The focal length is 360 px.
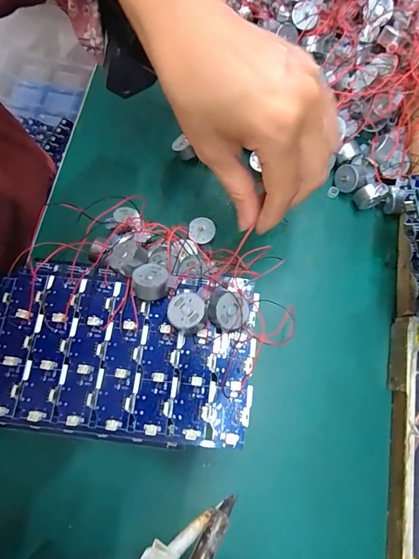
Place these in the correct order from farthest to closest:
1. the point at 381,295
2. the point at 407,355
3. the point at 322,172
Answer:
1. the point at 381,295
2. the point at 407,355
3. the point at 322,172

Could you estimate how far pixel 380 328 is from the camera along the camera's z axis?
28.5 cm

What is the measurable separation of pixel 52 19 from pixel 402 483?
1.689 m

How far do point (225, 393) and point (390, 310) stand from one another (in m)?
0.154

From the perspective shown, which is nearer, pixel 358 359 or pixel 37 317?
pixel 37 317

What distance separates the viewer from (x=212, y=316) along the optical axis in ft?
0.755

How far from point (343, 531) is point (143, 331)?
0.194 meters

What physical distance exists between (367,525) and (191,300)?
196 millimetres

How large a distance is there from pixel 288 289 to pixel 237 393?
102 mm

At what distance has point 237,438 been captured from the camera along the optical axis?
225 mm

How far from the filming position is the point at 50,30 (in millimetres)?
1311

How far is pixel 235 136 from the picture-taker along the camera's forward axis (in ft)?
0.575

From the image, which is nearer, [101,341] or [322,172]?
[322,172]

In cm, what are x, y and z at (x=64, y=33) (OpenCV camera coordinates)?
(-56.4, -95.6, 132.3)

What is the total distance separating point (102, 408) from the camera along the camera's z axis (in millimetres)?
230

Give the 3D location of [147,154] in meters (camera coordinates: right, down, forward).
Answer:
(-0.057, -0.117, 0.324)

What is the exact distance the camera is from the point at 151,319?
242 millimetres

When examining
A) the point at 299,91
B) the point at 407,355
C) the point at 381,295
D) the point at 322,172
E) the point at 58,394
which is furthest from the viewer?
the point at 381,295

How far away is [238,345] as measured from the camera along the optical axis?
238mm

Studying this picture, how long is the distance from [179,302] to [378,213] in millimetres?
200

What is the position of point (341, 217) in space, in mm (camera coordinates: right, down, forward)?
(116, -55, 308)

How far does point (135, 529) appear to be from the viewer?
0.245 meters

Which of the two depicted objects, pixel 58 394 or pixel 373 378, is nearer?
pixel 58 394
